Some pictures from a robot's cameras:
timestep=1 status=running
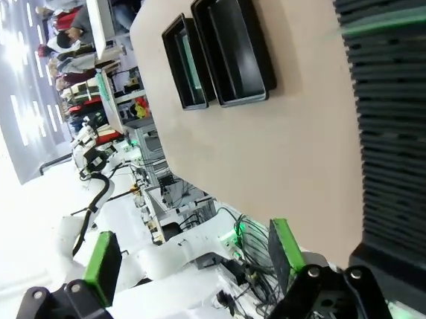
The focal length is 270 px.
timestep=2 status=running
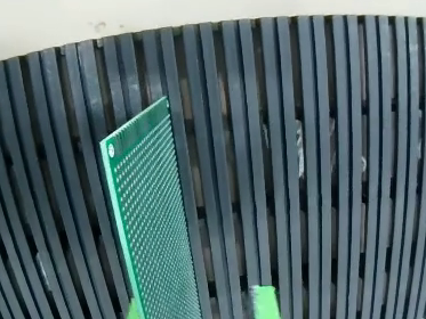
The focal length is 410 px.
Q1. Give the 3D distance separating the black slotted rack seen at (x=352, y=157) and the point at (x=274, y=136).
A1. 0.04 m

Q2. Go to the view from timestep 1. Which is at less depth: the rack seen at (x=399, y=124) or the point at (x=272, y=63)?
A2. the rack seen at (x=399, y=124)

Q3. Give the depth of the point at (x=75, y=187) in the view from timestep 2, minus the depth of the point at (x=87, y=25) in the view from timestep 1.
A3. -2.01 m

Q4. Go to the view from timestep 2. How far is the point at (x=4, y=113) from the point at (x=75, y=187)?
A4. 0.04 m

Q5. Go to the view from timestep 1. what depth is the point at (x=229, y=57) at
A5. 0.42 m

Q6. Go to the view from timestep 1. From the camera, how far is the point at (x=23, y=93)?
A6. 4.64 m

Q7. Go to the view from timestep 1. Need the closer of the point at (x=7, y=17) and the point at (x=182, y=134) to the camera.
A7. the point at (x=182, y=134)

